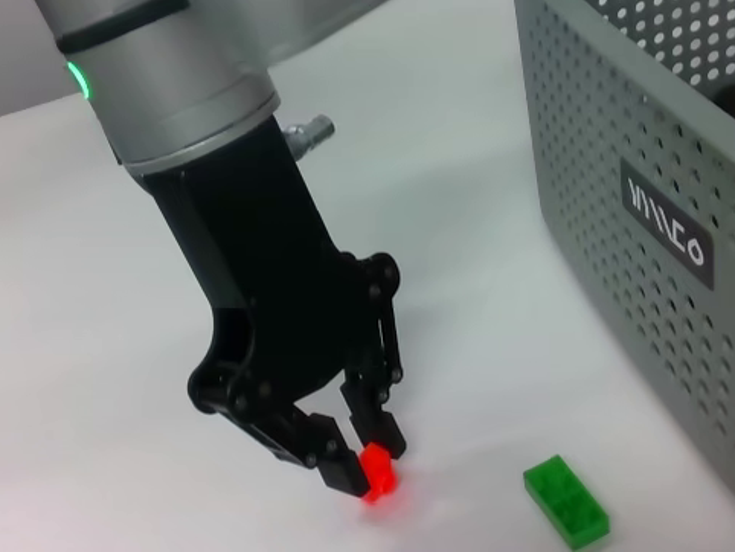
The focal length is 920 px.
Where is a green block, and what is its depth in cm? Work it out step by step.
Position in the image: (566, 502)
Edges: (548, 516), (584, 488)
Apparent span = sqrt((584 - 548)^2 + (516 - 488)^2) = 46 px
Actual span ≈ 1.7 cm
Distance = focal length * actual span / apparent span = 920 * 1.7 / 46 = 34.0 cm
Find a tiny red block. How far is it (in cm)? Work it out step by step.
Position in the image: (377, 461)
Edges: (376, 445), (381, 497)
Apparent span = sqrt((381 - 376)^2 + (497 - 445)^2) = 52 px
Actual span ≈ 2.0 cm
Distance = focal length * actual span / apparent span = 920 * 2.0 / 52 = 35.4 cm
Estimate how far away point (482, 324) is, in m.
0.422
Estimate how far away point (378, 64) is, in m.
0.642
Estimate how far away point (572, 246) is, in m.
0.415
